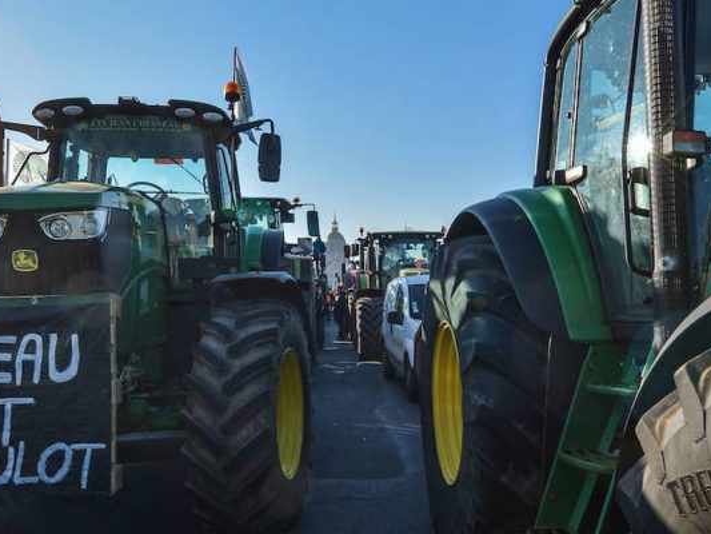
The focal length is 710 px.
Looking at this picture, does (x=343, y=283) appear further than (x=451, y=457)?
Yes

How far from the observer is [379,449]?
223 inches

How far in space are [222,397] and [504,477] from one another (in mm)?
1481

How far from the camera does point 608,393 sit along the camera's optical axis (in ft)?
7.40

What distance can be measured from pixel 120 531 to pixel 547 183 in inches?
113

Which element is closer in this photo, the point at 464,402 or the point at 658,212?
the point at 658,212

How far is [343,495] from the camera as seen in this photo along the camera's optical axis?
14.6 feet

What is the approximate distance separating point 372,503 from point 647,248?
2589 mm

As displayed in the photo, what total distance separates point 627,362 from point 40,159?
170 inches

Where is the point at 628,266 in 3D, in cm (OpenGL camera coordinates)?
(97, 0, -245)

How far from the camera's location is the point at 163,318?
456 cm

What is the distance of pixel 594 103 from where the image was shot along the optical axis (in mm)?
2806

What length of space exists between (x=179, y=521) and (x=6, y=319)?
5.31ft

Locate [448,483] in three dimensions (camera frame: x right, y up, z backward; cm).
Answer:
(42, -97, -316)

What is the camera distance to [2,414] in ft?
9.70

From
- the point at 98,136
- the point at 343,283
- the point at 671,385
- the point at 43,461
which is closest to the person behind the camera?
the point at 671,385

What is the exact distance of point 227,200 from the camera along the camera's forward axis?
543 cm

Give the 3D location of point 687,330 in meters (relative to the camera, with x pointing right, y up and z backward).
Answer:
(0.78, -0.15, -1.60)

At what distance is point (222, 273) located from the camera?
479 cm

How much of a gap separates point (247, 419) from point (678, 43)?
8.09 feet

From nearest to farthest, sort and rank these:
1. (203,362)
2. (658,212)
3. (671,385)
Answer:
(671,385) < (658,212) < (203,362)

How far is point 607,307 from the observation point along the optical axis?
8.32ft

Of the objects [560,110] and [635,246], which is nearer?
[635,246]
